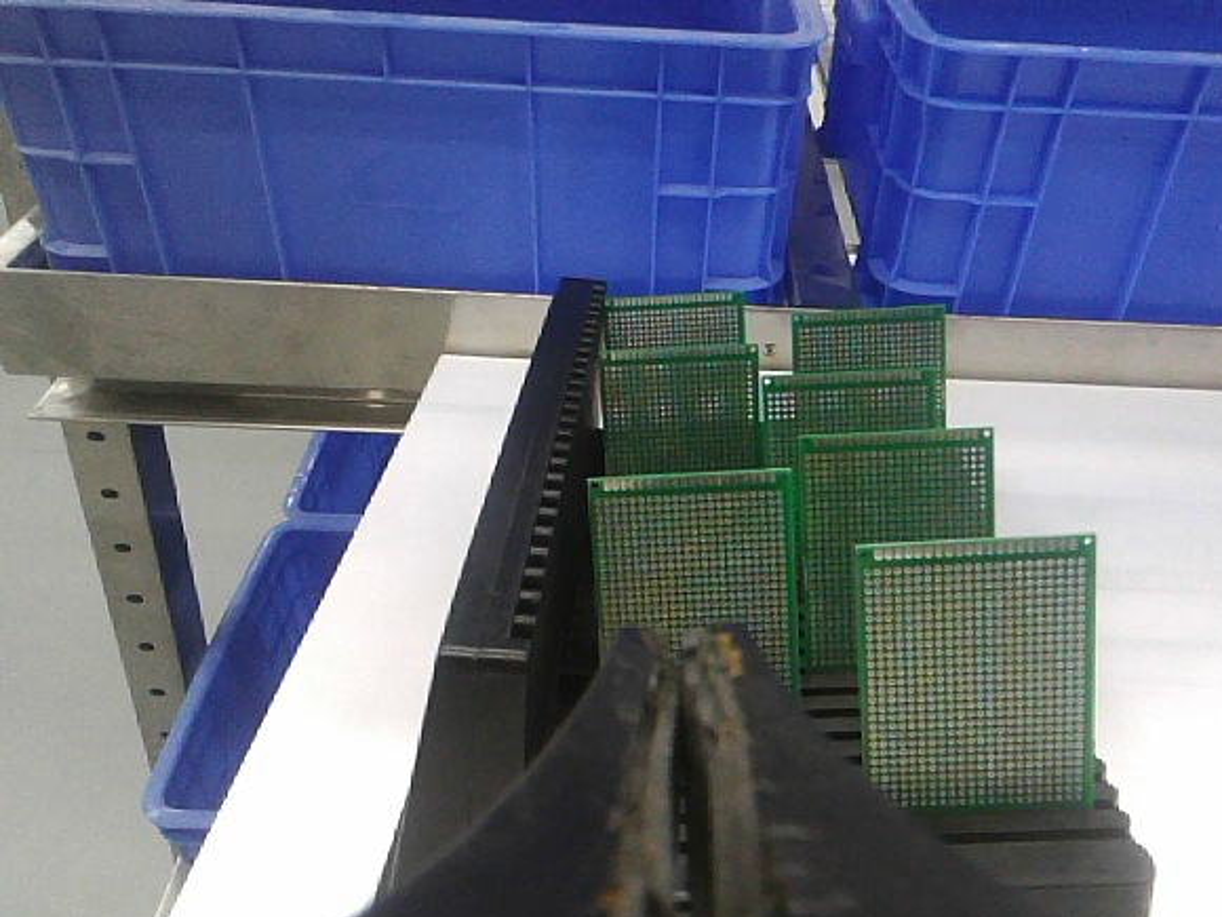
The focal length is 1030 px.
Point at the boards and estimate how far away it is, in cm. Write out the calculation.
Position in the image: (974, 667)
Opposite edges: (857, 676), (1093, 670)
Size in pixels = sqrt((1093 - 857)**2 + (676 - 670)**2) = 236 px
Real size ~ 6.1 cm
Distance = focal length * real size / size in pixels = 1030 * 6.1 / 236 = 26.6 cm
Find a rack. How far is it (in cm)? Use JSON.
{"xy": [517, 593], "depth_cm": 24.2}
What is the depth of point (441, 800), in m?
0.228
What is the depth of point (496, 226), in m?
0.554
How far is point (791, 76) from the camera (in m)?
0.503
